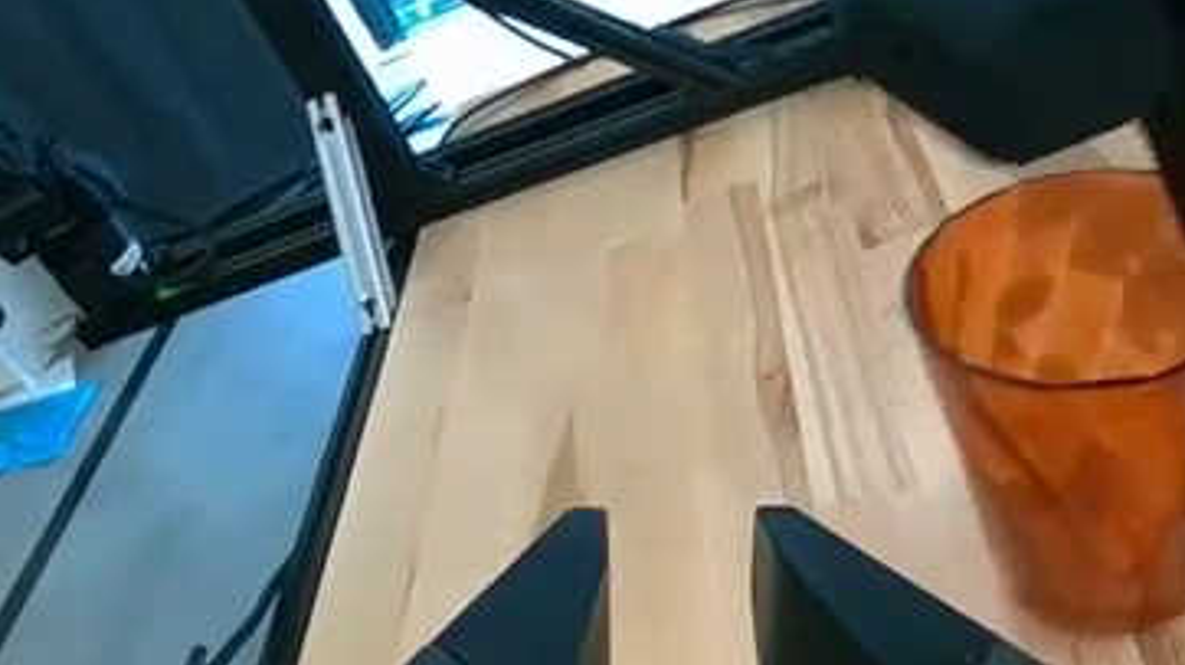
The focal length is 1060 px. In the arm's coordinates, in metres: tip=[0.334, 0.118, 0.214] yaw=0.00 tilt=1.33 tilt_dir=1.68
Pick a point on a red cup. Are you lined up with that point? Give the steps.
Red cup: at (1098, 417)
Going straight down, the gripper lands: below the image
Gap right in the image ≈ 0.069 m
Gap up in the image ≈ 0.124 m
Image right, in the arm's axes = (cos(yaw), sin(yaw)) = (cos(0.00), sin(0.00)) = (1.000, 0.000)
Image up, in the arm's axes = (-sin(yaw), cos(yaw)) = (0.000, 1.000)
Move = gap right × image right + gap up × image up = 0.069 × (1.000, 0.000) + 0.124 × (0.000, 1.000) = (0.069, 0.124) m
Goal = tip + move = (0.334, 0.118) + (0.069, 0.124) = (0.403, 0.242) m
Distance to move = √(0.069² + 0.124²) = 0.142 m
Lined up (within 0.02 m)? 0.142 ≥ 0.02, so no
